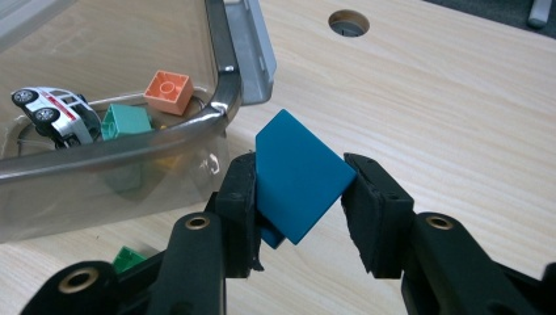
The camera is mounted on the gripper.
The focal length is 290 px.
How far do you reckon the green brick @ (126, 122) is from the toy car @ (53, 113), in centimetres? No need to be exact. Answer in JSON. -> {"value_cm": 5}
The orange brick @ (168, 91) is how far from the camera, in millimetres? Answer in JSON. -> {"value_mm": 265}
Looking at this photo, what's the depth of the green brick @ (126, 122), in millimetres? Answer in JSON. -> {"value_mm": 237}
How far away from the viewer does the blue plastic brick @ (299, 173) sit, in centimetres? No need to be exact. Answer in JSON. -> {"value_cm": 9}
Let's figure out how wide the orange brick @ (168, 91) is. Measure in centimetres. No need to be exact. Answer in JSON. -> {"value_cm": 4}
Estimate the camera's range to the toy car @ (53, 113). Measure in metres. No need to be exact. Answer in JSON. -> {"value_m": 0.22}
